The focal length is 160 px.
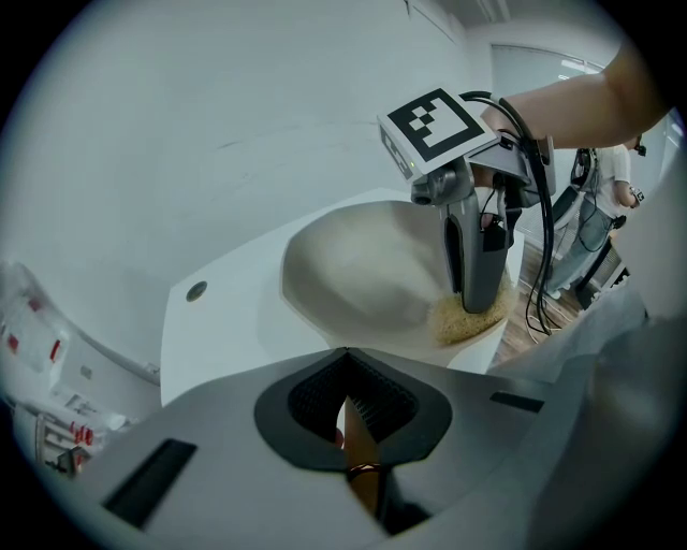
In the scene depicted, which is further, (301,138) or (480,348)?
(301,138)

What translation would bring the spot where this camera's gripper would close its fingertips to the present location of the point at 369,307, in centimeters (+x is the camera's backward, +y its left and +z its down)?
(-13.9, -3.3, 0.2)

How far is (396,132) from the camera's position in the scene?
0.303 feet

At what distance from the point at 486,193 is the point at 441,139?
0.172 ft

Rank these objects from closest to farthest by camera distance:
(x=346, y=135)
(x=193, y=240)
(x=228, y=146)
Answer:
(x=228, y=146) < (x=193, y=240) < (x=346, y=135)

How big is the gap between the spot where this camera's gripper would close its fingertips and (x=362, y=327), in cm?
11.4

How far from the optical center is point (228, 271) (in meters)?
0.373

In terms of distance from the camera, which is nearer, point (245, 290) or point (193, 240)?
point (245, 290)

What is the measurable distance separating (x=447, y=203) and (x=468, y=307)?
0.101 m

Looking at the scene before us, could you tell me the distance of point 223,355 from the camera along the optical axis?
0.217 metres

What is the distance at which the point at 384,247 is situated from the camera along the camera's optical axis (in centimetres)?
33.1

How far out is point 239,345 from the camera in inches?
9.02

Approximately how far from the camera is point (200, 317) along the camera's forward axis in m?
0.271

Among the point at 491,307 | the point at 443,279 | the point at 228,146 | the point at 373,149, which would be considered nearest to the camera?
the point at 491,307

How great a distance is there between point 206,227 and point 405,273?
703 millimetres

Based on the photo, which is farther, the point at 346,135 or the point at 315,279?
the point at 346,135

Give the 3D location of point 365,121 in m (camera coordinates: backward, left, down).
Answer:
(-0.687, -0.120, -0.815)

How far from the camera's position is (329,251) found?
30.2 centimetres

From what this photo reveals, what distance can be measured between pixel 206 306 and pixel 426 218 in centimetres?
49.8

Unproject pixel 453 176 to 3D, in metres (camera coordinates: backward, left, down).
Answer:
(-0.098, -0.083, -0.072)

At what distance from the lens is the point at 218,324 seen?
0.259 meters

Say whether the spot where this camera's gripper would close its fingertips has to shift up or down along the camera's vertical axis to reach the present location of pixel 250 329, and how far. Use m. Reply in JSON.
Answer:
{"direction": "down", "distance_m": 0.045}

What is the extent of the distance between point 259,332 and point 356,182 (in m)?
0.893

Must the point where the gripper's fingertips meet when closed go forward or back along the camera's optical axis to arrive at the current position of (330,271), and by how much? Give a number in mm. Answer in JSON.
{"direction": "forward", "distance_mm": 185}

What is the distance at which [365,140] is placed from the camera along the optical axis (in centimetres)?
74.8

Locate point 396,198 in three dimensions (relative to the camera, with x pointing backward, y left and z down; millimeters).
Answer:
(-591, -210, -293)

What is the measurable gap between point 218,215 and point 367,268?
2.000 feet
